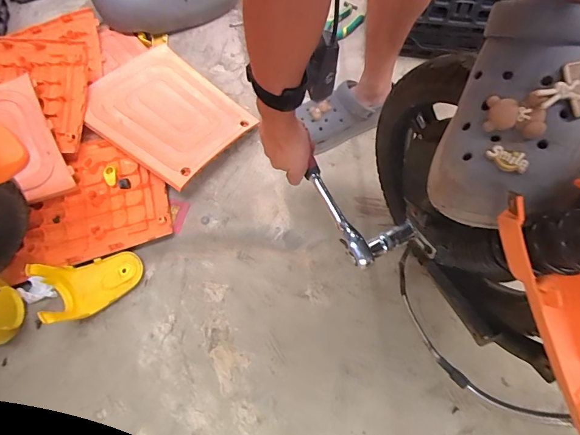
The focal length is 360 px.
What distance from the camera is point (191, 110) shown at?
2.554 ft

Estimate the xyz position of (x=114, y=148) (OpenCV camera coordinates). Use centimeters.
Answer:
(-36.2, -14.2, 74.5)

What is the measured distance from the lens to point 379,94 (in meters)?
0.733

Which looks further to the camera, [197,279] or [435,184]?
[197,279]

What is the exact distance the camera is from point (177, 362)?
24.32 inches

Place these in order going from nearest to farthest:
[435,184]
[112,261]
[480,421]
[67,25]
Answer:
[435,184] → [480,421] → [112,261] → [67,25]

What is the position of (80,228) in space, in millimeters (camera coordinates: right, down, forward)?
(-405, 22, 698)

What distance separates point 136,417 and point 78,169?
48.4cm

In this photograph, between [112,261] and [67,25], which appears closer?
[112,261]

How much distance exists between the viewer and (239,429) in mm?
575

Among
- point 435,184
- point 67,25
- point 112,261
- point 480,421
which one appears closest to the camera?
point 435,184

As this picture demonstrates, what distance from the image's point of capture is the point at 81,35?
2.844 ft

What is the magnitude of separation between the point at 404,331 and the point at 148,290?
1.538ft

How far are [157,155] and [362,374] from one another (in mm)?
555

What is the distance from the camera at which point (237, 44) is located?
902 mm

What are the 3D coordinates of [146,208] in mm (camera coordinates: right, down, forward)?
(-284, -17, 713)

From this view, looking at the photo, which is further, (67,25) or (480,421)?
(67,25)

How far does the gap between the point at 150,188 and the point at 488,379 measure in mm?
708

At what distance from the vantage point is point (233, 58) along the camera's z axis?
88.2 cm

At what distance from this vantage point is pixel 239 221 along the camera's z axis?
71.4cm

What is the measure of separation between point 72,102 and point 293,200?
1.638 ft

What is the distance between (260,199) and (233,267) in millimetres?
148

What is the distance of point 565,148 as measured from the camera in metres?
0.275
